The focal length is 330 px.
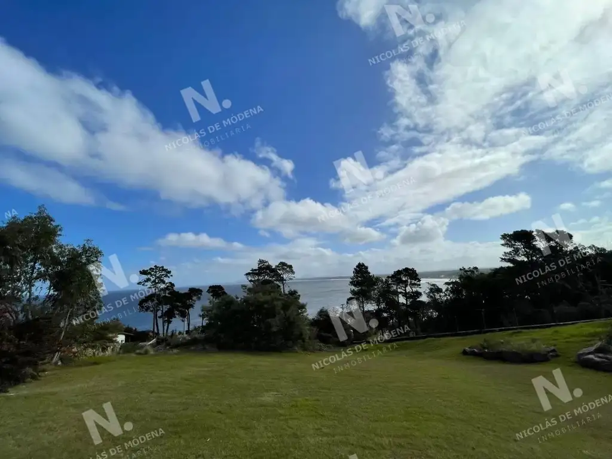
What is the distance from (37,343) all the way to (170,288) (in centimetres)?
2245

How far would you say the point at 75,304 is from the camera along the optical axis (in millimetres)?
13805

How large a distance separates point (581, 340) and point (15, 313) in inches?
830

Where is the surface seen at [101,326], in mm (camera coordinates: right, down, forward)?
(-10001, 4716, 15922)

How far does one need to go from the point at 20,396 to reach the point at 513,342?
16450mm

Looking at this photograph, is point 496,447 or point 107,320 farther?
point 107,320

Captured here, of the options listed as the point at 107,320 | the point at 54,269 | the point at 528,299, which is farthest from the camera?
the point at 528,299

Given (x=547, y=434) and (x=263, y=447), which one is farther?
(x=547, y=434)

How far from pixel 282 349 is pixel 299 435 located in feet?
42.1

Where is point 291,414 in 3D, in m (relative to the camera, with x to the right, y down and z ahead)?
(-0.25, 3.18, 5.61)

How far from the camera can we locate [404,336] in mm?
22859

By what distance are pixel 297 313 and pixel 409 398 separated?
11301mm

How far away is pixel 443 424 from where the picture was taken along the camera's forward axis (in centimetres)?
529

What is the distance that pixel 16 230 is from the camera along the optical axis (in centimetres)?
1151

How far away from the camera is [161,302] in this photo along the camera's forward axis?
102 ft

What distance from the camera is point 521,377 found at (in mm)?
9289

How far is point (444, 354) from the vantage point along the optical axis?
1511cm

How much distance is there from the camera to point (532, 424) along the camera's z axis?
18.1 ft

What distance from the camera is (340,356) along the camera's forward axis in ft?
47.6

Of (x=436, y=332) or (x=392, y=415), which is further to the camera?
(x=436, y=332)

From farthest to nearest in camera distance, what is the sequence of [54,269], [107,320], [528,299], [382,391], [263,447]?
[528,299] → [107,320] → [54,269] → [382,391] → [263,447]

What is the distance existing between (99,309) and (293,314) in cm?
917

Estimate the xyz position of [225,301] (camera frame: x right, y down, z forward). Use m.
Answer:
(-4.51, 4.01, 18.16)
